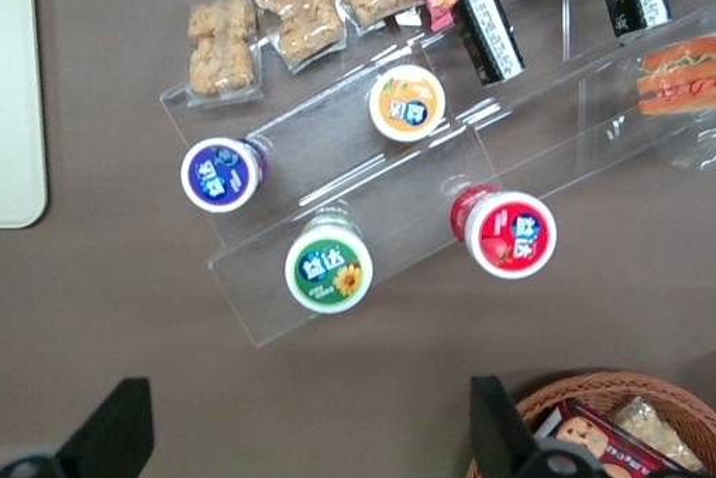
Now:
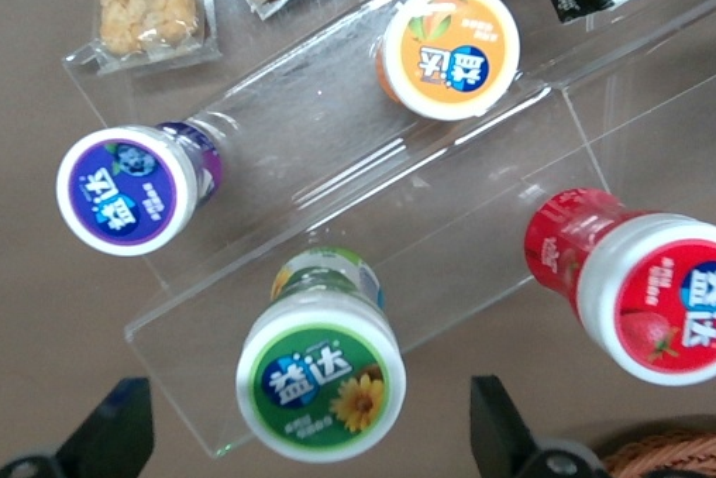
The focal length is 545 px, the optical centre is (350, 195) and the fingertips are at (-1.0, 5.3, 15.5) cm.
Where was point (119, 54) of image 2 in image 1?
[200, 94]
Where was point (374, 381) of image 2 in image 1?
[356, 268]
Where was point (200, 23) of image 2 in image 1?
[255, 76]
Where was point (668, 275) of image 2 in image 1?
[505, 219]
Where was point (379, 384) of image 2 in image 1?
[358, 270]
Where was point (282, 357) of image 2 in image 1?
[309, 253]
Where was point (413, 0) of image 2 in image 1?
[386, 76]
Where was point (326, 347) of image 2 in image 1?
[332, 249]
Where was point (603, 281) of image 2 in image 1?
[473, 221]
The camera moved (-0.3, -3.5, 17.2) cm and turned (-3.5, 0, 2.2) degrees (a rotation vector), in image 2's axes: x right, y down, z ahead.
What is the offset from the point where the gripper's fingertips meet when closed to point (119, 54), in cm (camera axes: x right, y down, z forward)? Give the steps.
Match in image 1: (200, 94)
Lens distortion: small
Corrected for the turn = (200, 94) rotated by (3.5, 0, -2.2) degrees = (194, 65)
Shift in x = 194 - 119 = 75 px
Pixels from centre = 194 - 350 = -156 px
Depth = (focal length * move right - pixels from centre * move ahead) / shift = (545 * (-0.3) - (-156) * 17.2) / 75 = (-163.5 - (-2683.2)) / 75 = 2519.7 / 75 = 33.6 cm
Right of the camera ≈ -14.4 cm
Down from the camera ≈ -8.8 cm
Offset = (right, down, depth) - fingertips = (-14.4, -8.8, 33.6) - (-1.0, 5.3, 15.5) = (-13.4, -14.1, 18.1) cm
Between the fingers? no
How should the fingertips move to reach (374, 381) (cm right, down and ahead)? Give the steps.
Match in image 1: (356, 268)
Lens distortion: small
Corrected for the turn = (356, 268) rotated by (3.5, 0, -2.2) degrees = (358, 234)
Shift in y = 234 - 381 = -147 px
Pixels from centre = 234 - 195 = 39 px
Depth = (focal length * move down - pixels from centre * move ahead) / shift = (545 * (-3.5) - 39 * 17.2) / (-147) = (-1907.5 - 670.8) / (-147) = -2578.3 / (-147) = 17.5 cm
Right of the camera = (x - centre x) * depth / focal length = (374 - 350) * 17.5 / 545 = 0.8 cm
Down from the camera = (y - centre y) * depth / focal length = (381 - 195) * 17.5 / 545 = 6.0 cm
Offset = (right, down, depth) - fingertips = (0.8, 6.0, 17.5) - (-1.0, 5.3, 15.5) = (1.8, 0.7, 2.0) cm
Between the fingers? no
